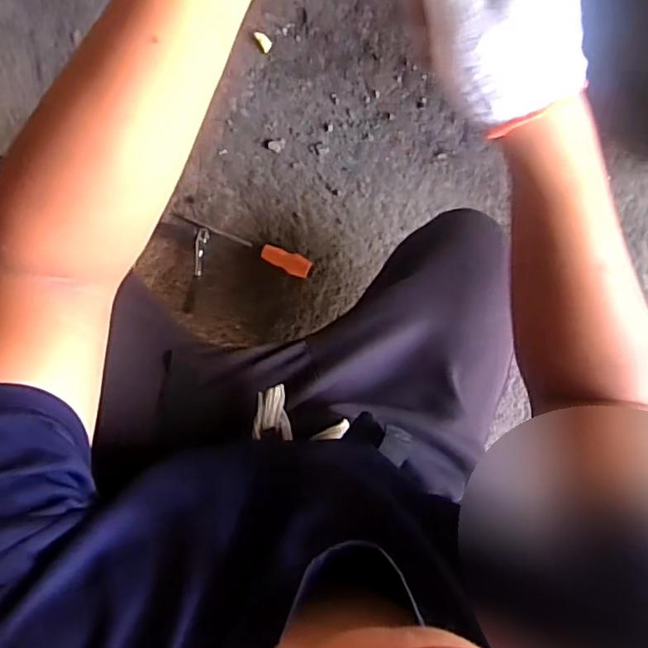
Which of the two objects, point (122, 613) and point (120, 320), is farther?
point (120, 320)

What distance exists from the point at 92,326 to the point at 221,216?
0.649 meters

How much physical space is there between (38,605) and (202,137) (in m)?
0.853

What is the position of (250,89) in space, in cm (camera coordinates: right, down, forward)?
(-12.5, -39.6, 97.0)

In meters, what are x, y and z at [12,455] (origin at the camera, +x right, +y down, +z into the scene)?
(-0.146, 0.062, 0.270)

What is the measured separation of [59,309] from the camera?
32.9cm

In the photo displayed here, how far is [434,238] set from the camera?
0.736 m

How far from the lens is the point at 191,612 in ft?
0.830

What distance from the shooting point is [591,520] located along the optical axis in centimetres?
36.3

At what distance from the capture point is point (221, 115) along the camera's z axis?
961mm

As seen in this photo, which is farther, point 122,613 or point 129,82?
point 129,82

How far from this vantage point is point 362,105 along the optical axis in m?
0.969

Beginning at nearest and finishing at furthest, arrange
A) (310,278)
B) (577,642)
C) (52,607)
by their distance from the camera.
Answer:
1. (52,607)
2. (577,642)
3. (310,278)

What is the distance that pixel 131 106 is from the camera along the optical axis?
291 mm

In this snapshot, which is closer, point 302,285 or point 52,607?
point 52,607

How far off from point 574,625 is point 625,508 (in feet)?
0.250

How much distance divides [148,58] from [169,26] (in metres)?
0.018

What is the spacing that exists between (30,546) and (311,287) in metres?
0.747

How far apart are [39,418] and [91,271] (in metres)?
0.106

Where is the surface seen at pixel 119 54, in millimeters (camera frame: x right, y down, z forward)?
(-101, -133, 282)

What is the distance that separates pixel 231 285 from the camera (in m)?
0.954

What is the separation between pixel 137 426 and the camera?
50.4cm

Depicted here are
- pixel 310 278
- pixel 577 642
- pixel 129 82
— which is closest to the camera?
pixel 129 82
